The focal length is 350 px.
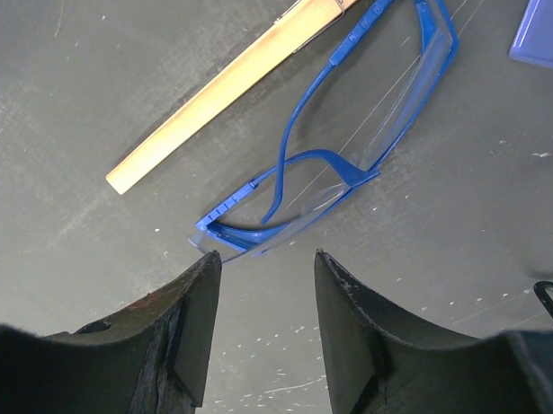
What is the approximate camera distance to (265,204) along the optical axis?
0.187 metres

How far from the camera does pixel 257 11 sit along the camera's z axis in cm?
14.7

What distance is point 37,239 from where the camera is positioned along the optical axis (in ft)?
0.716

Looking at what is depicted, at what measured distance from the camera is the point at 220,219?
0.195 meters

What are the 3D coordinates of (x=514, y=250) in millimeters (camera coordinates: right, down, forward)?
(124, 22, 181)

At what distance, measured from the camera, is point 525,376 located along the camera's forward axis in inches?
1.24

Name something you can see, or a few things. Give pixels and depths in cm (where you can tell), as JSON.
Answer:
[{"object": "flat wooden stick", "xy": [232, 92], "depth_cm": 14.8}, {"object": "blue-framed clear safety glasses", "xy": [348, 163]}]

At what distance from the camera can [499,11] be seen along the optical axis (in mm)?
136

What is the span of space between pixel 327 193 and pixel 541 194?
0.333 ft

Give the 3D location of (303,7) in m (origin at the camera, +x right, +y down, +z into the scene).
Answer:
(0.010, -0.073, 0.129)

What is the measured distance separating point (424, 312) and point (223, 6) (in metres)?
0.193

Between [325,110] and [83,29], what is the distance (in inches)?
4.57

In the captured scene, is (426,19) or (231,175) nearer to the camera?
(426,19)

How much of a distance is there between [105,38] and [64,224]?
11.3 cm

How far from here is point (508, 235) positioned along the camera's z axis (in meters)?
0.178

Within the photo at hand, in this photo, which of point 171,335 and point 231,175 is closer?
point 171,335

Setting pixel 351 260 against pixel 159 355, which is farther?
pixel 351 260

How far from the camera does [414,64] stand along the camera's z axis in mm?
148
